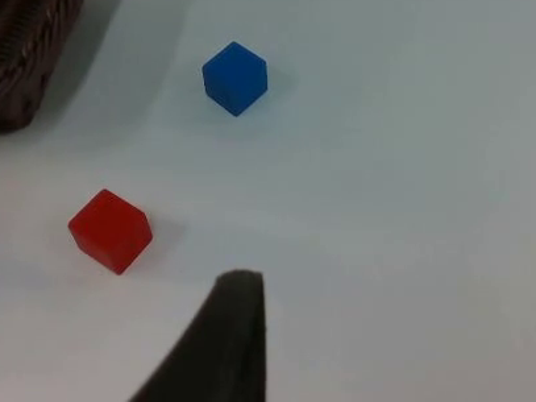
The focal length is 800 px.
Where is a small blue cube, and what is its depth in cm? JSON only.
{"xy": [235, 79], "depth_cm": 49.1}
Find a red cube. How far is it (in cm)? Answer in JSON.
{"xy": [111, 231], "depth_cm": 42.3}
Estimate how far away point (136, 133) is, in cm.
50.2
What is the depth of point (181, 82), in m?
0.529
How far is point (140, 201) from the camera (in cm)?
46.9
